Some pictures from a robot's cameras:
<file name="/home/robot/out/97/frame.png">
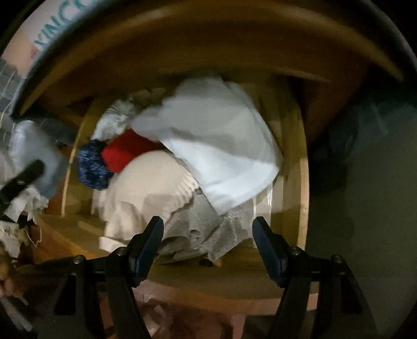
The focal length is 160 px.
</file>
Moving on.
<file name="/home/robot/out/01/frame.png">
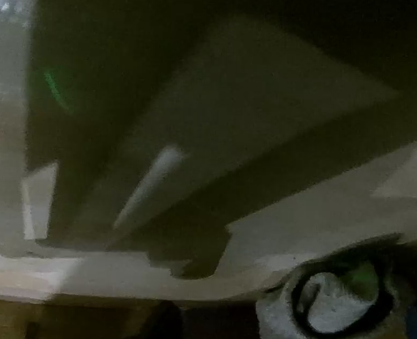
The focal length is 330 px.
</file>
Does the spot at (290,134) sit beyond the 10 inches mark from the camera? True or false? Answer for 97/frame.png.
False.
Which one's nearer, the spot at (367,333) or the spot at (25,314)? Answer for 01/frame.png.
The spot at (367,333).
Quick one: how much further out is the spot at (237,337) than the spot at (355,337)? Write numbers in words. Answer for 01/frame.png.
Four inches.
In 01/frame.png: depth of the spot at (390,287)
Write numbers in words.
Four inches.
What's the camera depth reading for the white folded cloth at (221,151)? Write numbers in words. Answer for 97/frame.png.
Six inches.
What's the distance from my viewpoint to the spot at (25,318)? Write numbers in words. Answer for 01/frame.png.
Six inches.
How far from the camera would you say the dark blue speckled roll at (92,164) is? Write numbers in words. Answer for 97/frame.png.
Nine inches.
